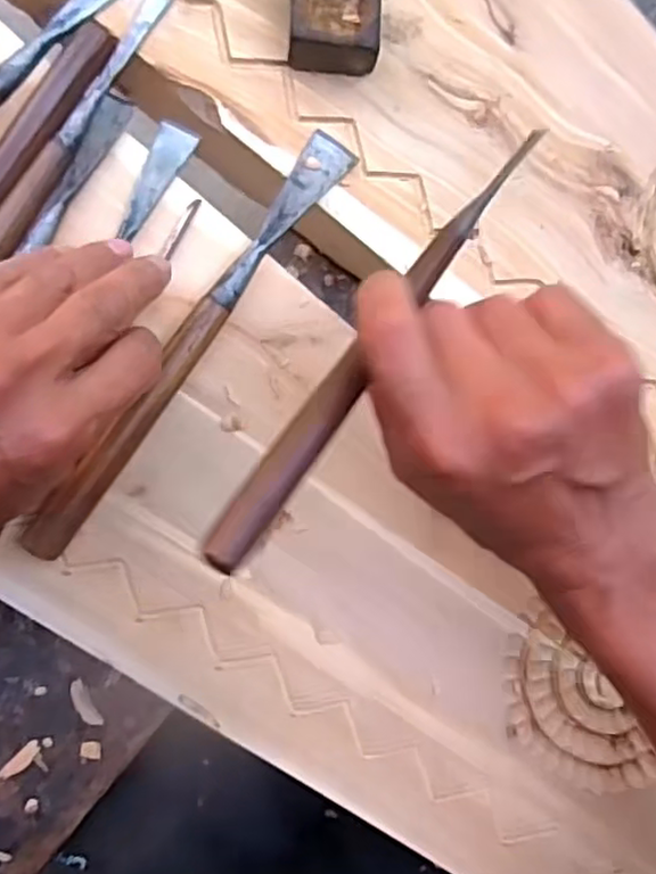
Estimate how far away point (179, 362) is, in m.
0.349
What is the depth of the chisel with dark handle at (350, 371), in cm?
29.5
